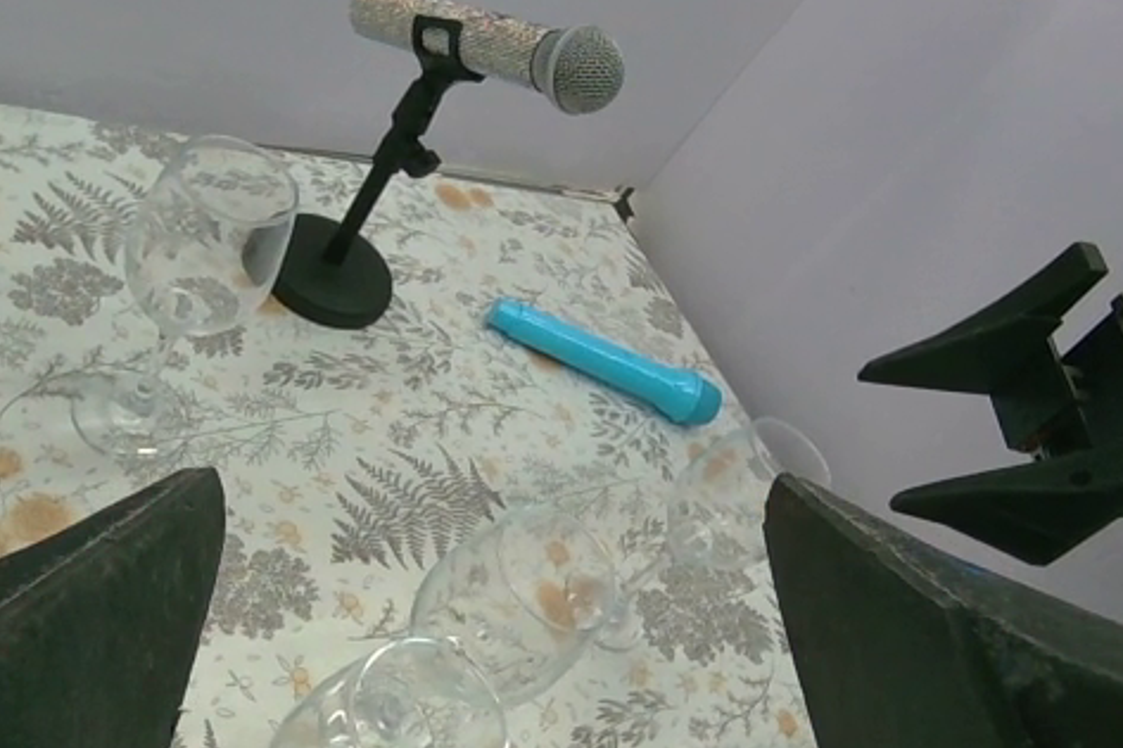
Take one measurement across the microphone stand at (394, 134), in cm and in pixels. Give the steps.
Real size ≈ 23.9 cm
Edges: (318, 320), (442, 20)
Size in the image = √((442 − 318)² + (320 − 20)²) = 325 px
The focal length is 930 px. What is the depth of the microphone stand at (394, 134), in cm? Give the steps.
Depth = focal length × real size / size in the image = 930 × 23.9 / 325 = 68.4 cm
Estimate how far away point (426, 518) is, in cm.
64.7
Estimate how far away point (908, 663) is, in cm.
9.8
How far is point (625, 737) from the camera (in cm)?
61.8
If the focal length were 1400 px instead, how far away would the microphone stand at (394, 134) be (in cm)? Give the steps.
Depth = focal length × real size / size in the image = 1400 × 23.9 / 325 = 103.0 cm
